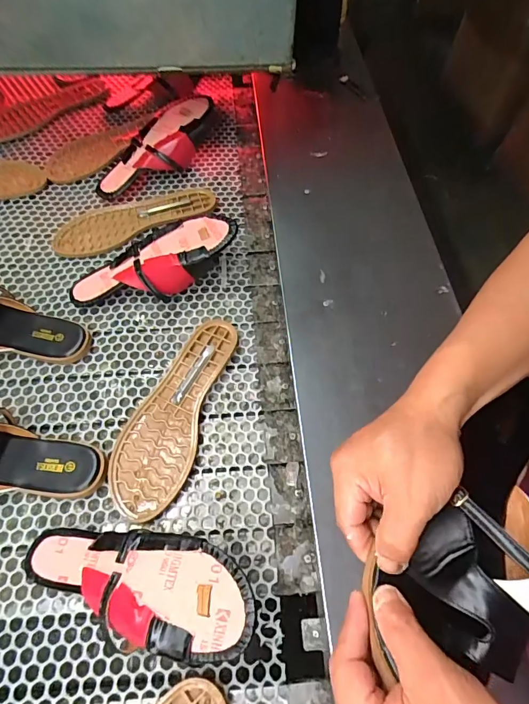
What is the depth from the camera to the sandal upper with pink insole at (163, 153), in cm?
70.6
